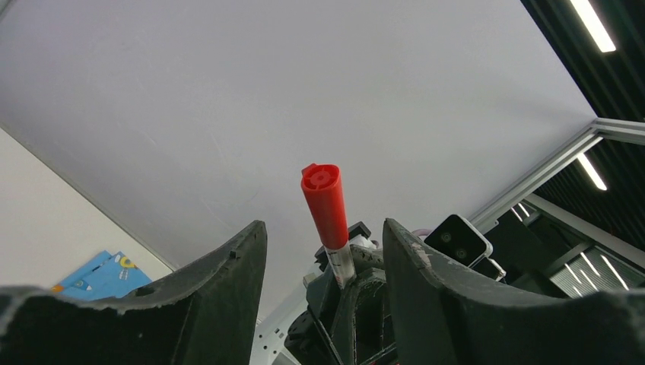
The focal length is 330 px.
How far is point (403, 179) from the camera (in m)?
0.75
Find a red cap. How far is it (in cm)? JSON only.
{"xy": [321, 184], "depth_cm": 9.6}
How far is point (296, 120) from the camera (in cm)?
71.0
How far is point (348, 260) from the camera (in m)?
0.14
